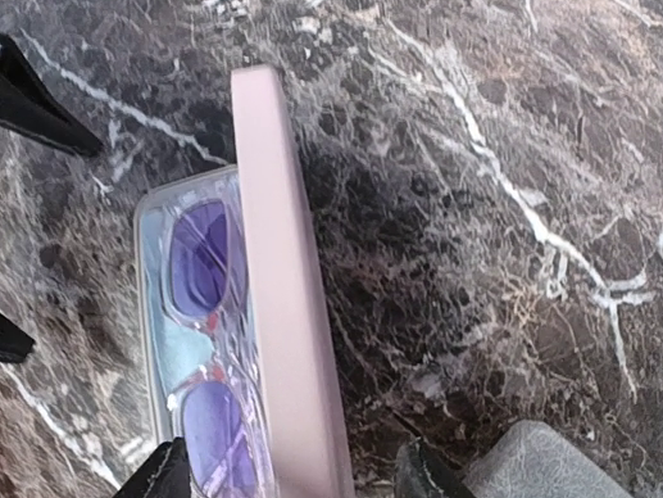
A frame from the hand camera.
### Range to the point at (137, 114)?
9.2 inches

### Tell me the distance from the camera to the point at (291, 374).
3.9 inches

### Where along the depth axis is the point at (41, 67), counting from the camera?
10.4 inches

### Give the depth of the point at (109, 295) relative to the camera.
8.0 inches

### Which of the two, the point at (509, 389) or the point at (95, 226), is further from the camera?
the point at (95, 226)

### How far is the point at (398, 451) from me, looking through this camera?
6.6 inches

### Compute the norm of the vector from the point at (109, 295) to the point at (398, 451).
6.2 inches

